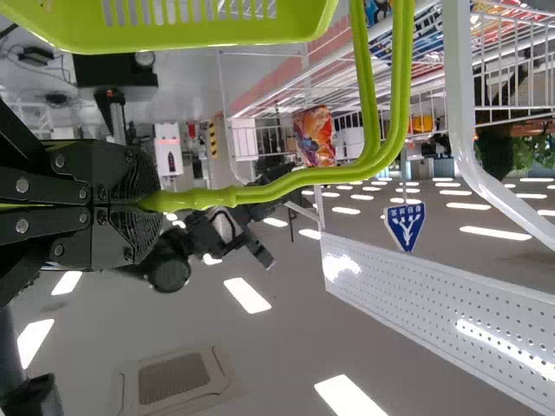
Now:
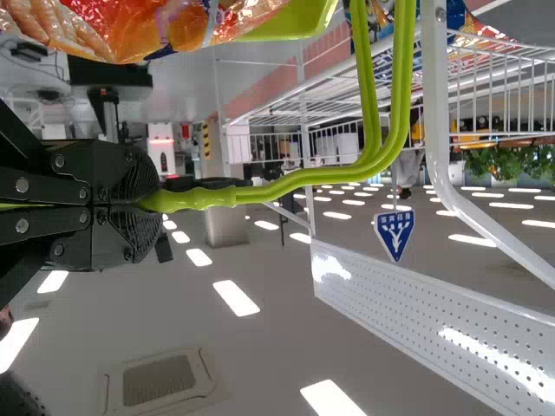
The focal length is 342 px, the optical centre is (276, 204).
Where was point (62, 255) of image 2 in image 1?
on the gripper
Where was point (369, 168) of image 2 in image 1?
moved
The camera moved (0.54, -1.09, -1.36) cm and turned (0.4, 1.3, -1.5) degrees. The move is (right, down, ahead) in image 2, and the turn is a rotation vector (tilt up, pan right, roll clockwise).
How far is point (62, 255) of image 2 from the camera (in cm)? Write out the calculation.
Same point in image 1: it moves with the camera, so can't triangulate
Depth by eye ~ 14.5 cm
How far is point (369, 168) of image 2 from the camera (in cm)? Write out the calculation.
Same point in image 1: it moved, so can't triangulate
Depth by eye ~ 20.4 cm
